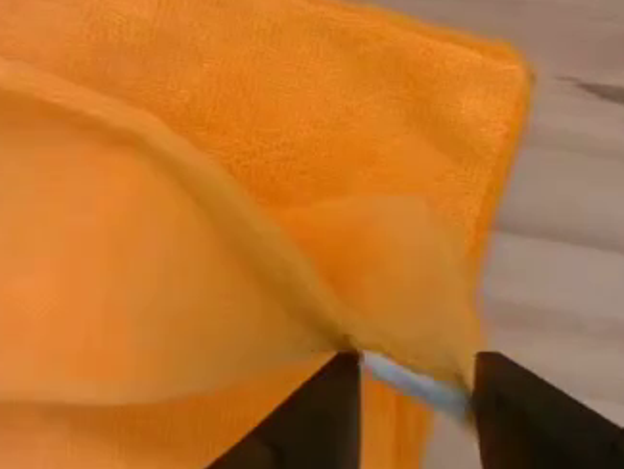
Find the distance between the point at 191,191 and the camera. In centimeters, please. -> Somewhere near 18.3 centimeters.
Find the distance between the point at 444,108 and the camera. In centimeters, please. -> Somewhere near 19.7 centimeters.
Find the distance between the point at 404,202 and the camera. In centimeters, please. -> Somewhere near 19.5 centimeters.
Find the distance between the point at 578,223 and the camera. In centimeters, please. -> Somewhere near 20.1 centimeters.
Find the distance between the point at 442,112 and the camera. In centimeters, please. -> Somewhere near 19.7 centimeters.
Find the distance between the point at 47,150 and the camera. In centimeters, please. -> Somewhere near 19.0 centimeters.
